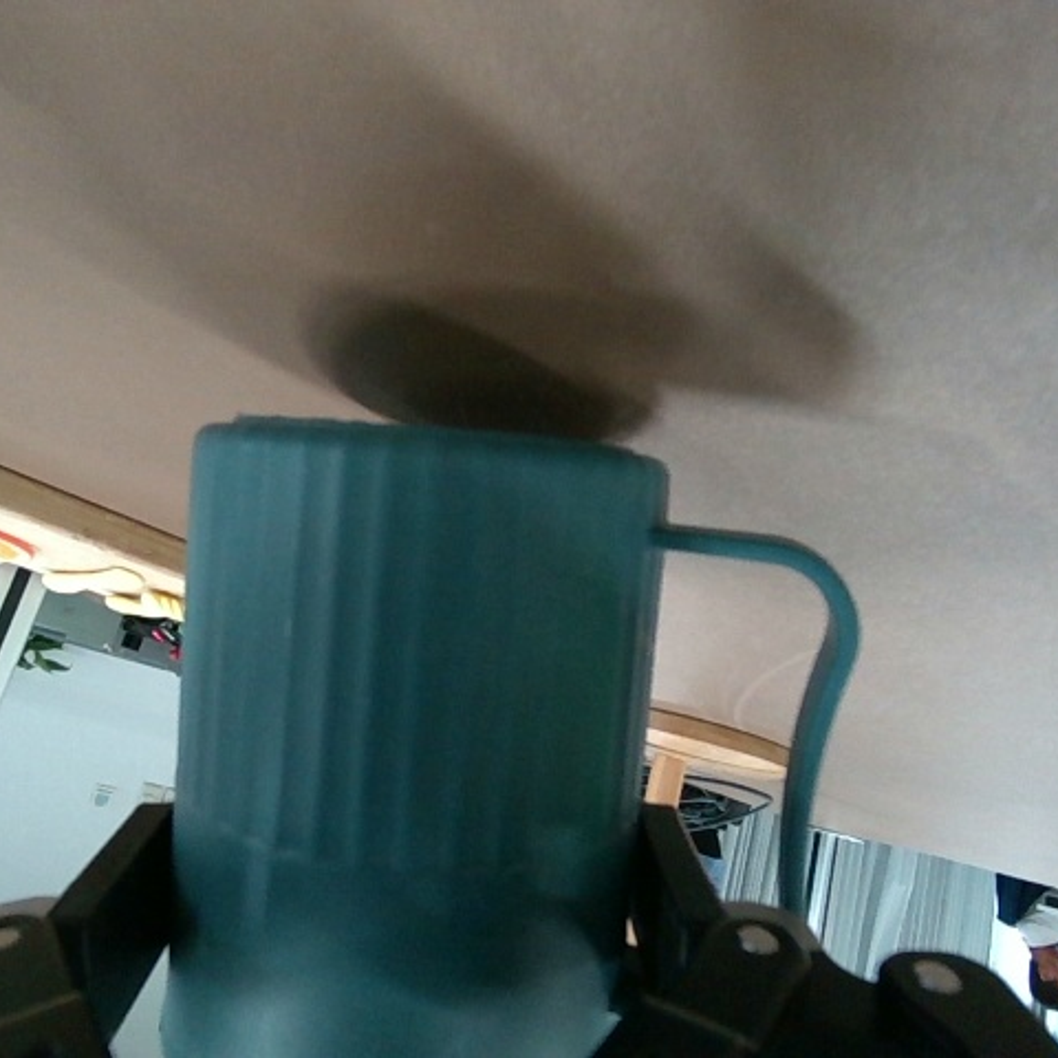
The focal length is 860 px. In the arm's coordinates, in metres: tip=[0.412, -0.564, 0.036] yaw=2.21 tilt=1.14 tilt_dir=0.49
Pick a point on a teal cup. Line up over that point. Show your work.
Teal cup: pixel (424, 605)
Where the gripper would land: (525, 486)
Error right in the picture ≈ -0.004 m
Error up in the picture ≈ 0.065 m (as if seen from straight overhead; perspective puts the point's pixel below the landing spot)
Picture right, in the arm's axes = (cos(yaw), sin(yaw)) = (cos(2.21), sin(2.21)) = (-0.597, 0.803)
Picture up, in the arm's axes = (-sin(yaw), cos(yaw)) = (-0.803, -0.597)
Move = error right · picture right + error up · picture up = -0.004 · (-0.597, 0.803) + 0.065 · (-0.803, -0.597) = (-0.050, -0.042) m
Goal = tip + move = (0.412, -0.564) + (-0.050, -0.042) = (0.362, -0.606) m
Length of the move = √((-0.050)² + (-0.042)²) = 0.065 m
Already lined up (within 0.02 m)? 0.065 ≥ 0.02, so no
